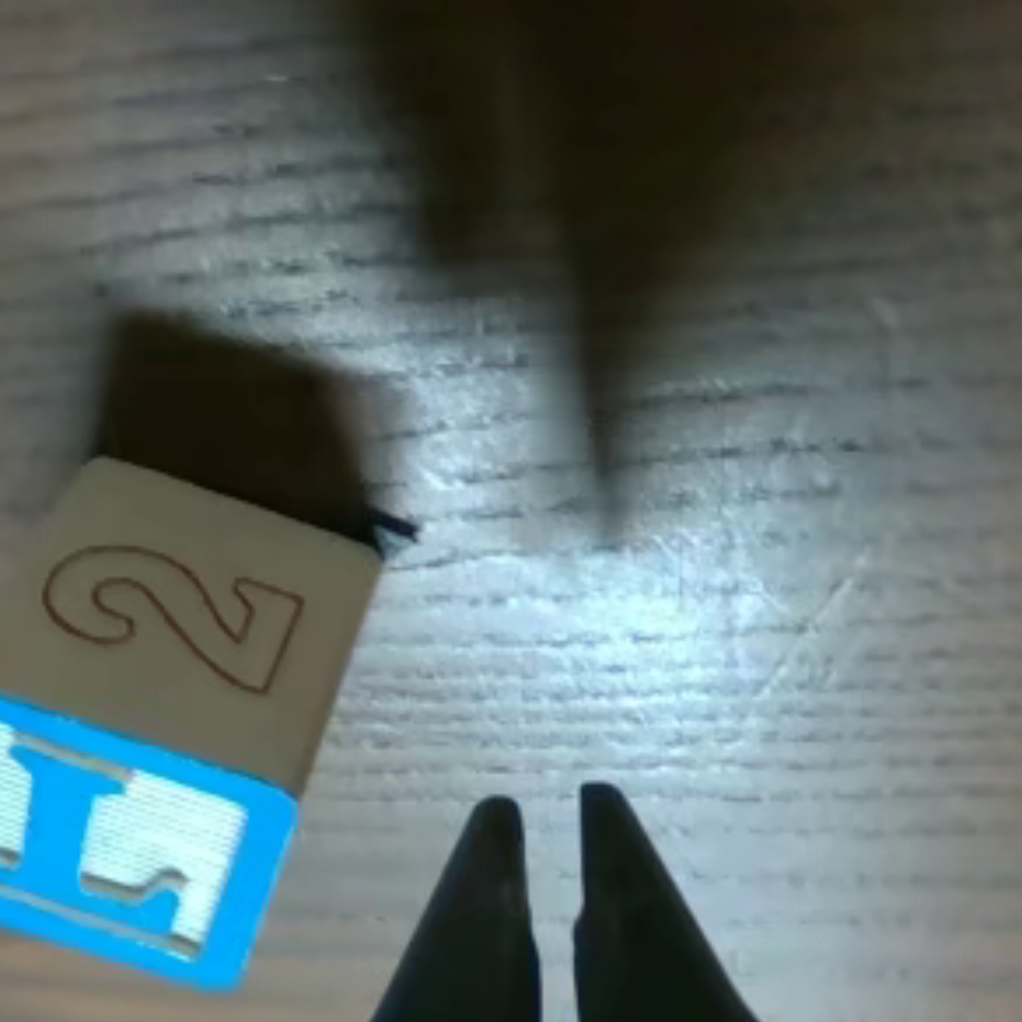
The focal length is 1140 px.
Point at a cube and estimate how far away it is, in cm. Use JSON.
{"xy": [134, 677], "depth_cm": 8.9}
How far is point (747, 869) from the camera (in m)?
0.13
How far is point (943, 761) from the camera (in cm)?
12.1
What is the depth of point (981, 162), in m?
0.09
